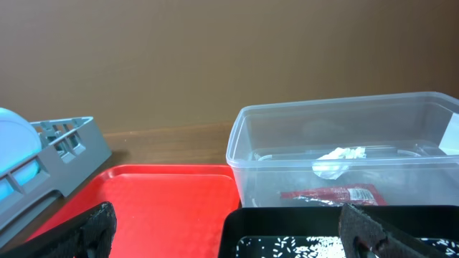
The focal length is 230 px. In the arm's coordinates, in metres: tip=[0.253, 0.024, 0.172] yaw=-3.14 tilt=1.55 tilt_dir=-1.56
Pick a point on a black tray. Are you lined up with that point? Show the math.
Black tray: at (426, 221)
Where the gripper would land if lowered vertically: below the picture
Gap right in the picture ≈ 0.198 m
Gap up in the picture ≈ 0.118 m
Picture right, in the arm's axes = (cos(yaw), sin(yaw)) = (cos(-3.14), sin(-3.14)) = (-1.000, -0.002)
Picture up, in the arm's axes = (-sin(yaw), cos(yaw)) = (0.002, -1.000)
Move = gap right × picture right + gap up × picture up = 0.198 × (-1.000, -0.002) + 0.118 × (0.002, -1.000) = (-0.198, -0.118) m
New position = tip + move = (0.253, 0.024) + (-0.198, -0.118) = (0.055, -0.094) m
Distance to move = √((-0.198)² + (-0.118)²) = 0.230 m
Lined up (within 0.02 m)? 0.230 ≥ 0.02, so no
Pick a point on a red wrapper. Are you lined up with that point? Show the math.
Red wrapper: at (359, 193)
Where the gripper would land if lowered vertically: below the picture
Gap right in the picture ≈ 0.132 m
Gap up in the picture ≈ 0.137 m
Picture right, in the arm's axes = (cos(yaw), sin(yaw)) = (cos(-3.14), sin(-3.14)) = (-1.000, -0.002)
Picture up, in the arm's axes = (-sin(yaw), cos(yaw)) = (0.002, -1.000)
Move = gap right × picture right + gap up × picture up = 0.132 × (-1.000, -0.002) + 0.137 × (0.002, -1.000) = (-0.132, -0.137) m
New position = tip + move = (0.253, 0.024) + (-0.132, -0.137) = (0.121, -0.113) m
Distance to move = √((-0.132)² + (-0.137)²) = 0.190 m
Lined up (within 0.02 m)? 0.190 ≥ 0.02, so no
